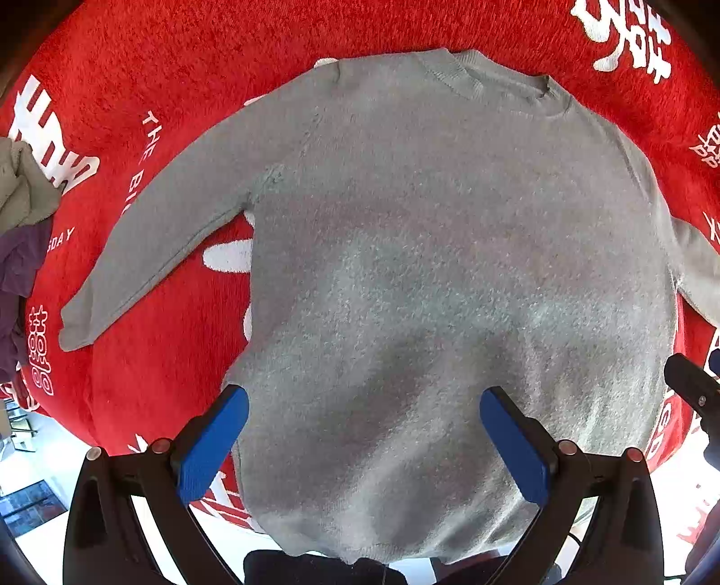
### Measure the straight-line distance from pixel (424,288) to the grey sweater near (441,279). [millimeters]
11 mm

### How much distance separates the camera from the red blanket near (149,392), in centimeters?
18.6 cm

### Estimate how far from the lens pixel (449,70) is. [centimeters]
19.3 cm

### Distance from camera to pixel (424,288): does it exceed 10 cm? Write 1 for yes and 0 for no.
1

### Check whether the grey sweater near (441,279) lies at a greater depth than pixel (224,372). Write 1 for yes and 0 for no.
0

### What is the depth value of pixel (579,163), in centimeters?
17.0 cm

